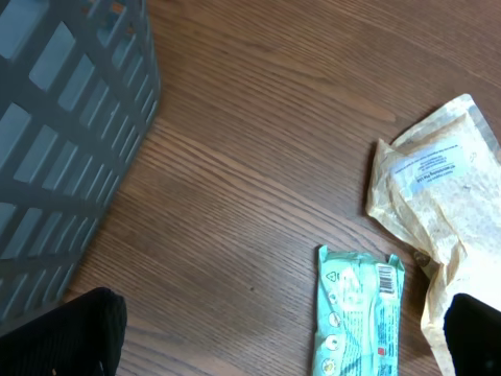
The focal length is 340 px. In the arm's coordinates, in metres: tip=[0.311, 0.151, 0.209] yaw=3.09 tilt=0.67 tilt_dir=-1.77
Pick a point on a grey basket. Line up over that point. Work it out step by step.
Grey basket: pixel (53, 74)
Where the gripper would land: (250, 274)
Offset right in the picture: about -0.090 m
Offset up in the picture: about 0.086 m
Picture right, in the arm's axes = (cos(yaw), sin(yaw)) = (cos(3.09), sin(3.09)) = (-0.999, 0.052)
Picture up, in the arm's axes = (-sin(yaw), cos(yaw)) = (-0.052, -0.999)
Move = offset right * picture right + offset up * picture up = -0.090 * (-0.999, 0.052) + 0.086 * (-0.052, -0.999) = (0.085, -0.091) m
New position = tip + move = (0.311, 0.151) + (0.085, -0.091) = (0.396, 0.060) m
Distance to move = sqrt(0.085^2 + (-0.091)^2) = 0.125 m
Lined up to begin with (within 0.02 m)? 0.125 >= 0.02, so no
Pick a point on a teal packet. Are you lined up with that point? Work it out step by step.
Teal packet: pixel (359, 291)
Where the gripper would land: (250, 274)
Offset right in the picture: about 0.094 m
Offset up in the picture: about -0.013 m
Picture right, in the arm's axes = (cos(yaw), sin(yaw)) = (cos(3.09), sin(3.09)) = (-0.999, 0.052)
Picture up, in the arm's axes = (-sin(yaw), cos(yaw)) = (-0.052, -0.999)
Move = offset right * picture right + offset up * picture up = 0.094 * (-0.999, 0.052) + (-0.013) * (-0.052, -0.999) = (-0.093, 0.018) m
New position = tip + move = (0.311, 0.151) + (-0.093, 0.018) = (0.218, 0.169) m
Distance to move = sqrt((-0.093)^2 + 0.018^2) = 0.095 m
Lined up (within 0.02 m)? 0.095 >= 0.02, so no
